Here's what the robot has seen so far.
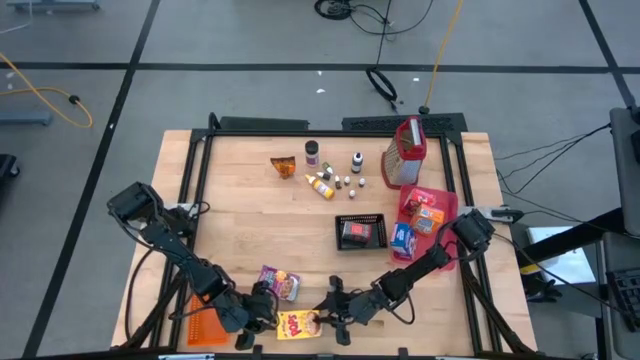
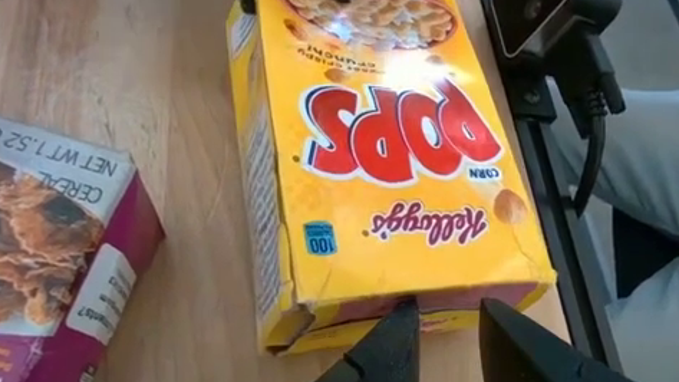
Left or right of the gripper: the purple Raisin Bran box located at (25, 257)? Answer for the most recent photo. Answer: Left.
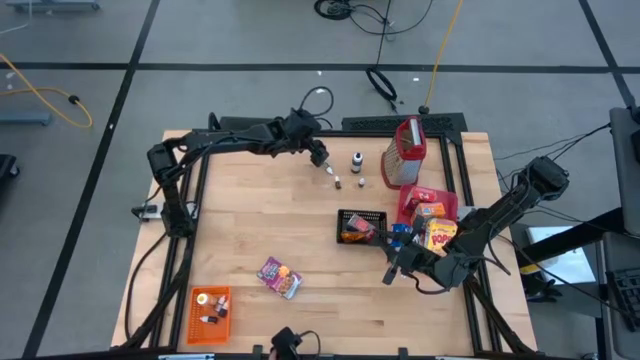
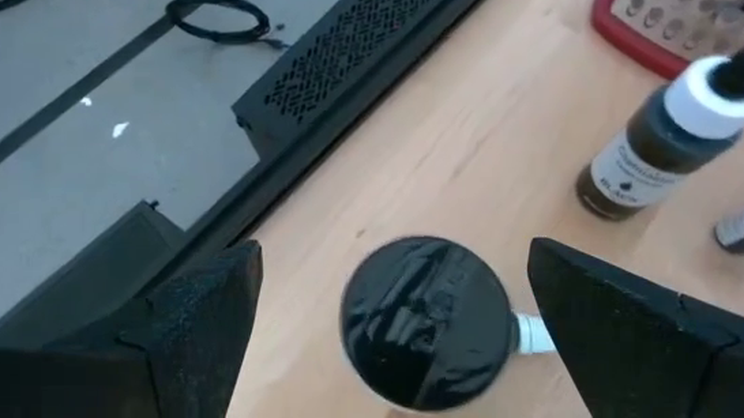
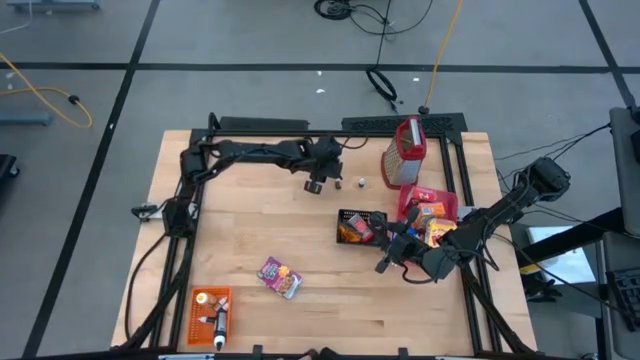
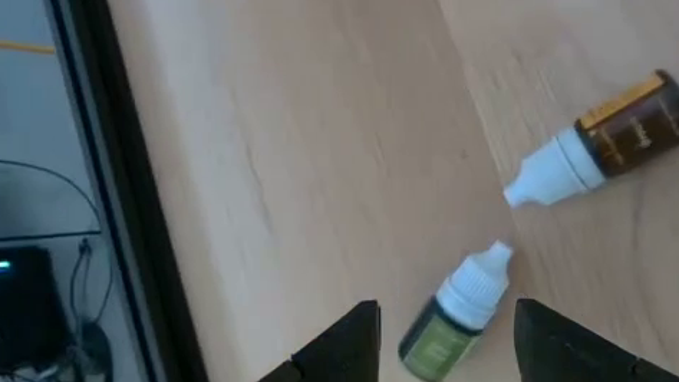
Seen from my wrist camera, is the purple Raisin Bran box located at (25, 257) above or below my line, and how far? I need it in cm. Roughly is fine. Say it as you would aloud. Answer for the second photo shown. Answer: Two centimetres up.
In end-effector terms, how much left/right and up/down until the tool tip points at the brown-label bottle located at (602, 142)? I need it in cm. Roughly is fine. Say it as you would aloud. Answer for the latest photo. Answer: Four centimetres to the right and four centimetres up.
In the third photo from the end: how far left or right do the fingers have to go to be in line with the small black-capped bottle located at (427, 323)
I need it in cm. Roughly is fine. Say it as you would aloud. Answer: One centimetre to the right.
